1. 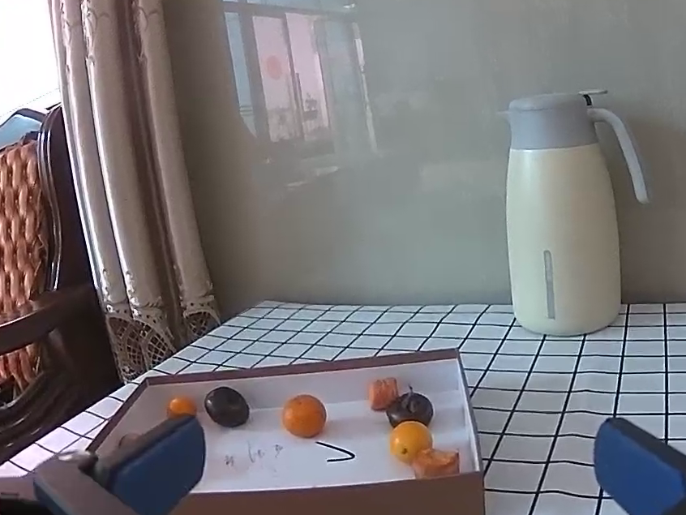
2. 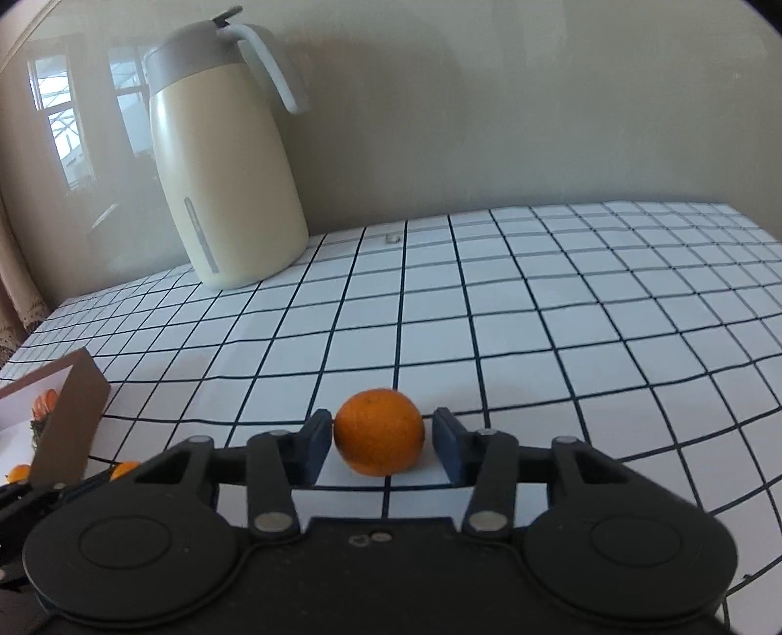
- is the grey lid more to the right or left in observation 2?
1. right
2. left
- 2
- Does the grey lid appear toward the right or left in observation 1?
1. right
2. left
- 1
